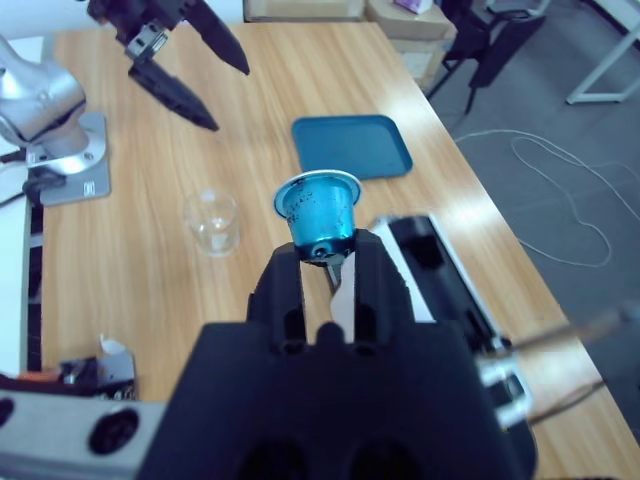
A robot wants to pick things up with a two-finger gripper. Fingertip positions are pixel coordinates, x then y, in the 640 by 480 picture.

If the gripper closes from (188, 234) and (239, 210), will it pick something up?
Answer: Yes

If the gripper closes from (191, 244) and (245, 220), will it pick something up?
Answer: Yes

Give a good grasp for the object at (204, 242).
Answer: [[186, 231], [241, 213]]

